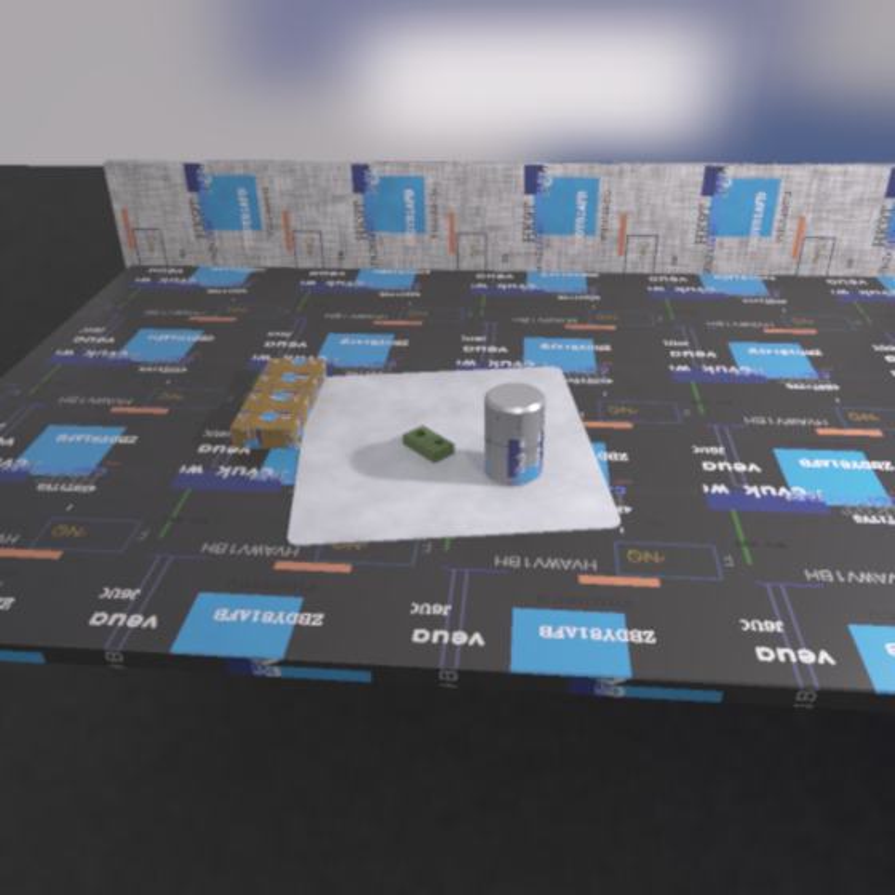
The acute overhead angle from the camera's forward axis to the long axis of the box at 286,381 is 5 degrees.
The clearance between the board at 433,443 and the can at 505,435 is 5 cm.
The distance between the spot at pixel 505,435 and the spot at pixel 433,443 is 13 cm.
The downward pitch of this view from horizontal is 32 degrees.
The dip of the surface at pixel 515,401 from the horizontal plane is 2 degrees.
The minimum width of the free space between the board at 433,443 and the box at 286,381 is 14 cm.
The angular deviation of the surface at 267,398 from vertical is 90 degrees.
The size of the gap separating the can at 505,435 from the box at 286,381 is 26 cm.
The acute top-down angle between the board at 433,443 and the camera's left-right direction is 49 degrees.
